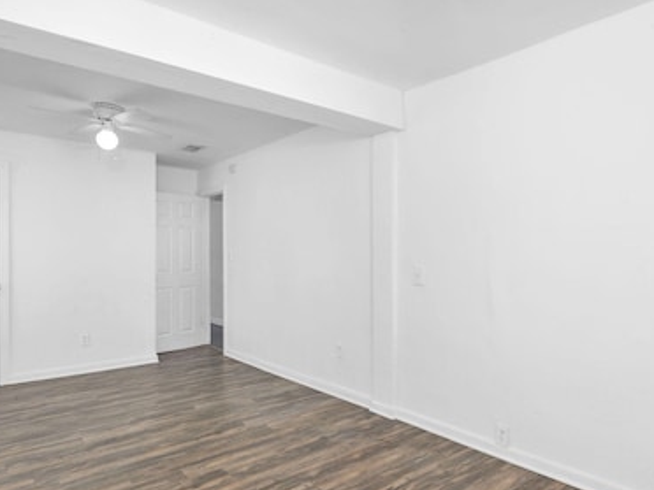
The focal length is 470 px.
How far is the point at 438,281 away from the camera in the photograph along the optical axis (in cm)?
328

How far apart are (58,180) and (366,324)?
3.64 metres

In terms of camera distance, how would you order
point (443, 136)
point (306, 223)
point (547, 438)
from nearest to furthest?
point (547, 438) < point (443, 136) < point (306, 223)

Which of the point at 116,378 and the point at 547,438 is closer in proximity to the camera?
the point at 547,438

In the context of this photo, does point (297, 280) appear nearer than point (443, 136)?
No

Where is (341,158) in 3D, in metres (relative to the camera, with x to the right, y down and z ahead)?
(0.16, -0.76, 4.21)

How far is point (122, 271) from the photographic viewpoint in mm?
5595

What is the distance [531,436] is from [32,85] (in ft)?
13.3

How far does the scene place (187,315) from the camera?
654cm

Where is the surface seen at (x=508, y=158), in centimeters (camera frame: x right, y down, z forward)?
(115, -53, 284)

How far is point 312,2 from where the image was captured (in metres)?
2.36

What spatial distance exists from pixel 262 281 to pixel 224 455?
2.44m

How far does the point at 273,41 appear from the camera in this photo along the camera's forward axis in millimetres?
2795

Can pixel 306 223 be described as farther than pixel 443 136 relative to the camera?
Yes

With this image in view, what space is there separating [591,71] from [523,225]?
3.02 ft

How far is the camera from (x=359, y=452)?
3025mm

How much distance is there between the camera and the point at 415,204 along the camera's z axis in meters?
3.46

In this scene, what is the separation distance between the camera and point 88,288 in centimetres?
541

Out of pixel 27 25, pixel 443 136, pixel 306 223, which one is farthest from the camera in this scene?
pixel 306 223

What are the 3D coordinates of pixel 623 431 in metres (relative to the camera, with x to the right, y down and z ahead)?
(1.56, 0.98, 2.29)

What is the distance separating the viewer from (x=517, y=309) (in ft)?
9.12

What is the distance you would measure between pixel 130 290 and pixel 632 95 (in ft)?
17.2

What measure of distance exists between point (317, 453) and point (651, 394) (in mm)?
1972
